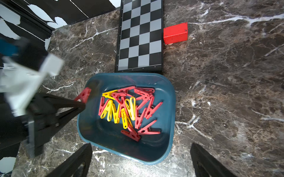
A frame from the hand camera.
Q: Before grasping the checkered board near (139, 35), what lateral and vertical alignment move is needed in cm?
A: left 0.4 / up 9.4
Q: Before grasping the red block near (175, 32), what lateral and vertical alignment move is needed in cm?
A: right 8.5 / up 9.8
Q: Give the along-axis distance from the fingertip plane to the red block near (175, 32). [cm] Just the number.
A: 22.5
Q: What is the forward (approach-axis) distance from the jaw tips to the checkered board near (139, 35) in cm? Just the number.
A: 26.5
